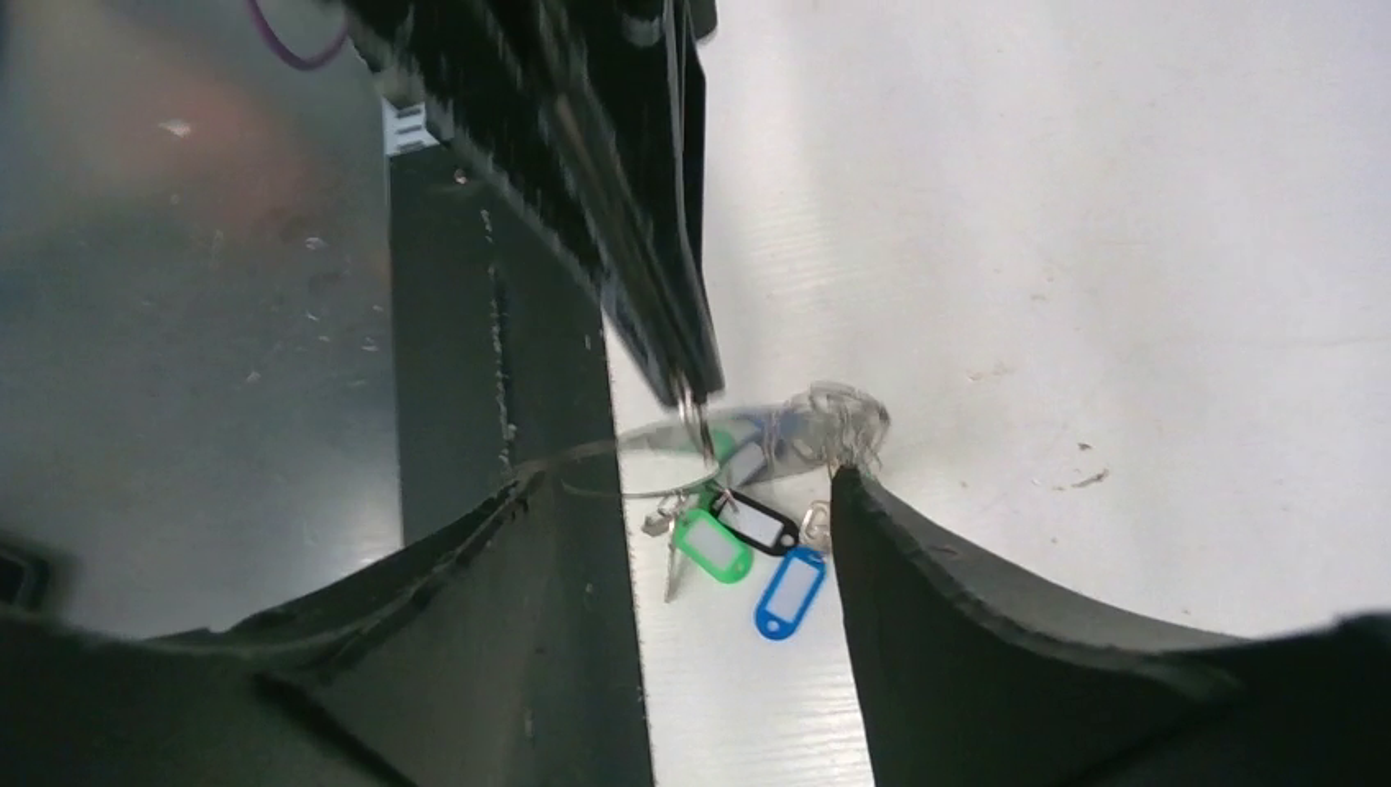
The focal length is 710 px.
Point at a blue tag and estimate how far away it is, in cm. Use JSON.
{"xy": [799, 577], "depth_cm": 35.1}
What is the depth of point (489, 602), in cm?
10.3
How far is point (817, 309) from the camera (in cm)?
37.5
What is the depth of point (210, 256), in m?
0.45
